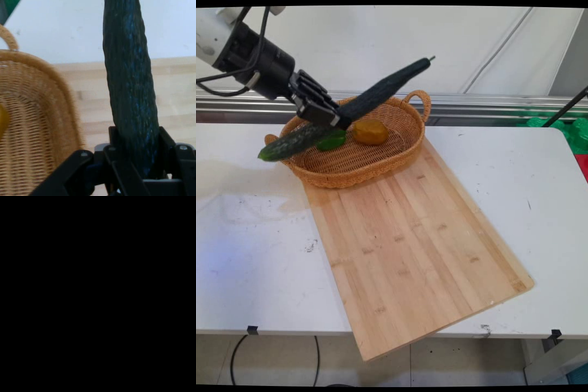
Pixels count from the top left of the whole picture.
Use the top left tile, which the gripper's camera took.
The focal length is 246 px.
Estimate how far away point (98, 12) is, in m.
0.594
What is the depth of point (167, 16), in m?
0.606
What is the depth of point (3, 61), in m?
0.441
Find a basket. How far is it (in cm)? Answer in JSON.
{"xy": [22, 135], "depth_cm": 42.5}
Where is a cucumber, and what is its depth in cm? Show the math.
Position in the image: (130, 81)
Opposite edges: (109, 90), (153, 84)
Size in pixels = √((153 - 109)² + (90 - 84)²) = 44 px
True size ≈ 2.8 cm
Distance from the camera = focal length · true size / size in pixels = 246 · 2.8 / 44 = 15.7 cm
